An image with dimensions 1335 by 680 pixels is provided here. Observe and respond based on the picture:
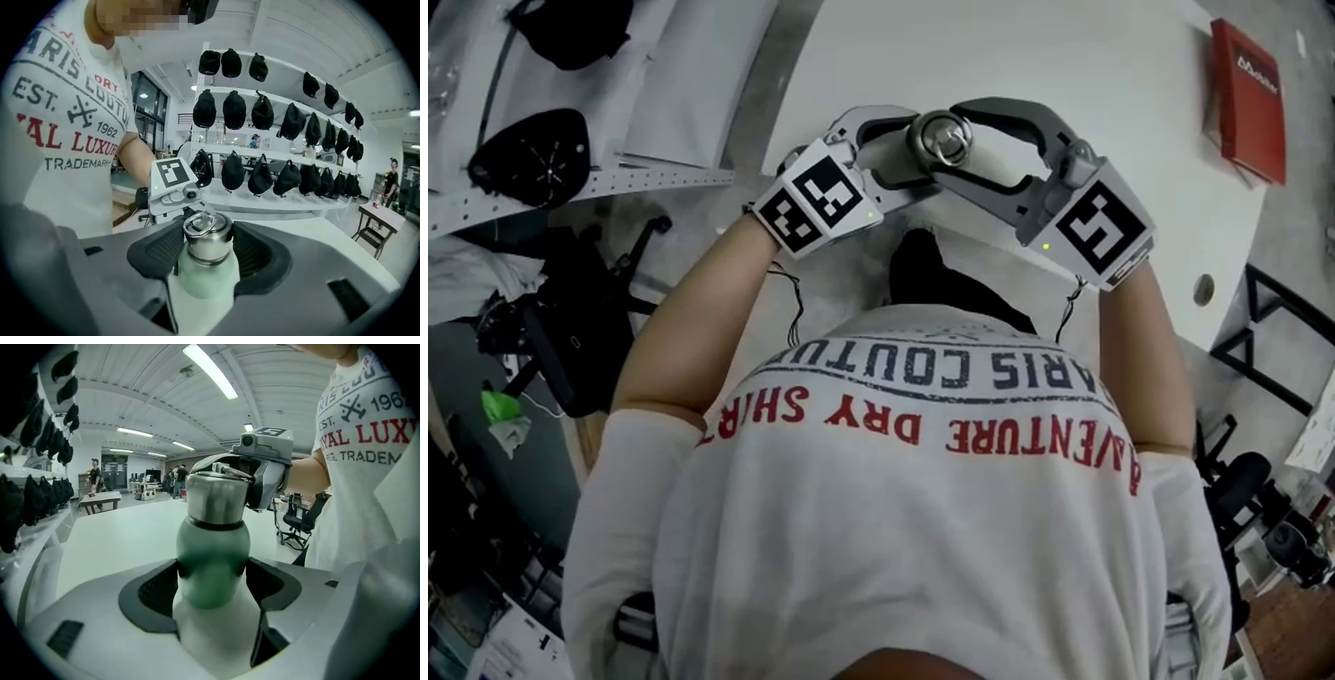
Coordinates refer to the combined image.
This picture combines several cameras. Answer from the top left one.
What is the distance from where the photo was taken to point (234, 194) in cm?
77.7

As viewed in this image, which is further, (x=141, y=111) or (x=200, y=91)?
(x=141, y=111)

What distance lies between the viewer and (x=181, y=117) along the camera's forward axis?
5.891 metres

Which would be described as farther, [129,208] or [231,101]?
[129,208]

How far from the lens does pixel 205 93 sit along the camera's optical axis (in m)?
0.505

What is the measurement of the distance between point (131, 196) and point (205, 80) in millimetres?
1933

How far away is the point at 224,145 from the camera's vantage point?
0.628 m

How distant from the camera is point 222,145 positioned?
62.8 centimetres

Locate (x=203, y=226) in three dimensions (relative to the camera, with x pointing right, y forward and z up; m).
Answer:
(-0.007, 0.099, -0.059)

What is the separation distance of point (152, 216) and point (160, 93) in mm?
6678

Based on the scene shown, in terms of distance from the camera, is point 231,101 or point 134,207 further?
point 134,207

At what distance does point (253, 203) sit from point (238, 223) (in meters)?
0.677

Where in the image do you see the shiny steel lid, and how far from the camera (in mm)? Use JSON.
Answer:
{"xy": [207, 235], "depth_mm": 92}

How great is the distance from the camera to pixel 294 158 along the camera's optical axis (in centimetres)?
58.6

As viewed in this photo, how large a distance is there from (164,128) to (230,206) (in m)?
6.277

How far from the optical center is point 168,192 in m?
0.153

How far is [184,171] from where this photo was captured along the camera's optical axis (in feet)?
0.603

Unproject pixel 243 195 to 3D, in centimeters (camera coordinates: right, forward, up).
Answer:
(27.0, 77.5, -18.8)
